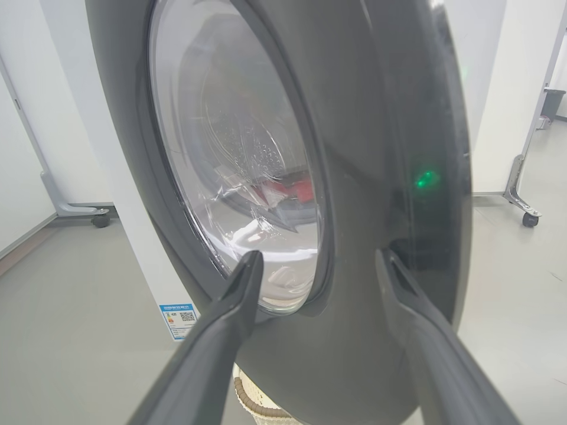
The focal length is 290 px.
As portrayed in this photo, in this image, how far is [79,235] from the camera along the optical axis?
0.990m

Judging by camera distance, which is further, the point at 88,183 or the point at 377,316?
the point at 88,183

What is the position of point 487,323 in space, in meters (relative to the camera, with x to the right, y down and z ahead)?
(0.452, 0.247, 0.578)

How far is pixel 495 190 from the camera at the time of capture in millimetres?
1044

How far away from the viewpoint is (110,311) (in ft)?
2.257

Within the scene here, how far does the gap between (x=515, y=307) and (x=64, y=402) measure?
93.7cm

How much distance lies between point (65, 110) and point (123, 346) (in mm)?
705

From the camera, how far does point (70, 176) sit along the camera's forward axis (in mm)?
994

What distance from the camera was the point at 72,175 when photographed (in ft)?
3.253

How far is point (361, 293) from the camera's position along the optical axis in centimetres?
11.1

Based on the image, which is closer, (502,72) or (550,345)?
(550,345)

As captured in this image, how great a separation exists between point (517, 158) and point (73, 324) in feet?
4.749

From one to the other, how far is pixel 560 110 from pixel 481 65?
327.7cm

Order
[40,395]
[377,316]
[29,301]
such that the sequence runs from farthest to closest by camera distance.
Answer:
[29,301] → [40,395] → [377,316]

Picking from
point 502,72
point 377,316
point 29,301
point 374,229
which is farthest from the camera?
point 502,72

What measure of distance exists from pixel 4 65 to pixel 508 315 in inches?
57.05

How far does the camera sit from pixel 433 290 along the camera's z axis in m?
0.096

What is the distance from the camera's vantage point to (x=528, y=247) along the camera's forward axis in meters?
0.804

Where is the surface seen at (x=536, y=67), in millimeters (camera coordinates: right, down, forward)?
(843, -489, 867)

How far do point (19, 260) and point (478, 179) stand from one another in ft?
5.067

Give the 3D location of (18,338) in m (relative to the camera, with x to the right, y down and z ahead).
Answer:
(-0.557, 0.266, 0.628)

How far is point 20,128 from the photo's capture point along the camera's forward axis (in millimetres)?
899

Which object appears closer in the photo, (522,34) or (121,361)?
(121,361)
